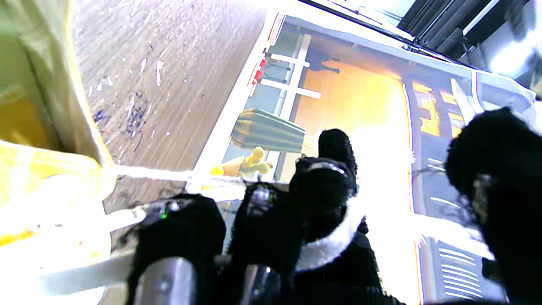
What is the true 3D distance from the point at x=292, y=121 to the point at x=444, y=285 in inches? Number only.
21.0

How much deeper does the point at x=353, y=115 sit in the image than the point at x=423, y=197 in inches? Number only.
3.9

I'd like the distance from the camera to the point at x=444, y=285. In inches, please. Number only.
20.7

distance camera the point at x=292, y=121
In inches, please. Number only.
25.6

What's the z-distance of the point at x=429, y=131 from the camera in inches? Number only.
26.9

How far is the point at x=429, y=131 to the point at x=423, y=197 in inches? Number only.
8.7

